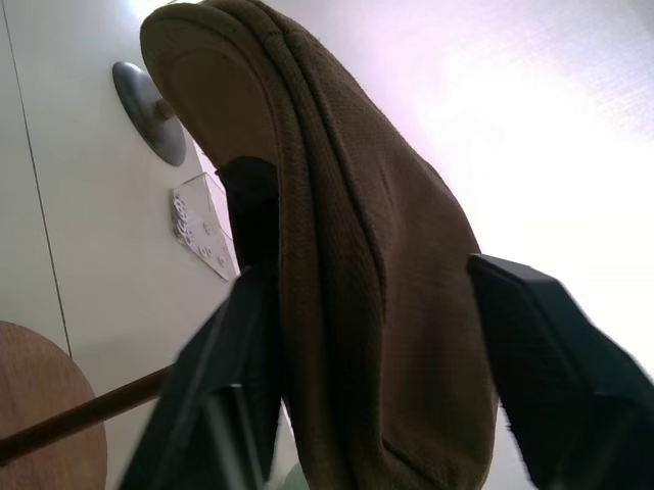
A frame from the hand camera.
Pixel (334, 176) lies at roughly 7.7 cm from the camera.
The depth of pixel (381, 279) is 7.4 cm.
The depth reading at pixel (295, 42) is 8.3 cm.
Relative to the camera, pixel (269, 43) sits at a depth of 8.2 cm.
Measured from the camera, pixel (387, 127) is 10.9 cm away.
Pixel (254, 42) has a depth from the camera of 8.4 cm.
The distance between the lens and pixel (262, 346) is 6.8 cm.
